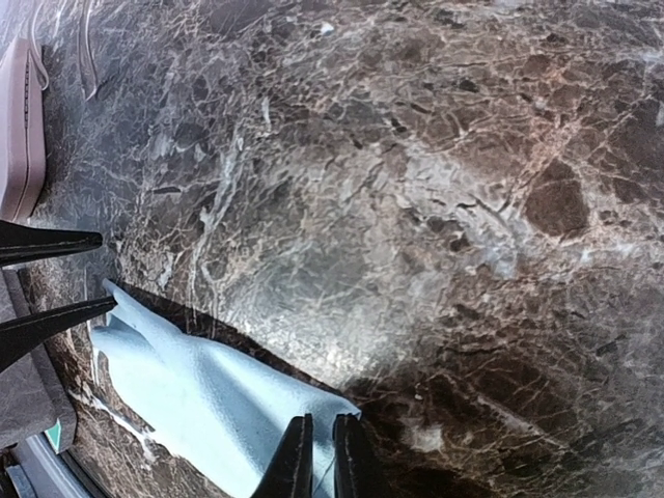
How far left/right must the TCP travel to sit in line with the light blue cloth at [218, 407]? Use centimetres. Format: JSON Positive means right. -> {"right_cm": -3.6}
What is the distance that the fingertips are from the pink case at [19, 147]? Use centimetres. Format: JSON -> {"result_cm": 25.2}
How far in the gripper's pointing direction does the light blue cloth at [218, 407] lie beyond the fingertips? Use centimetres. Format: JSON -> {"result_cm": 1.4}
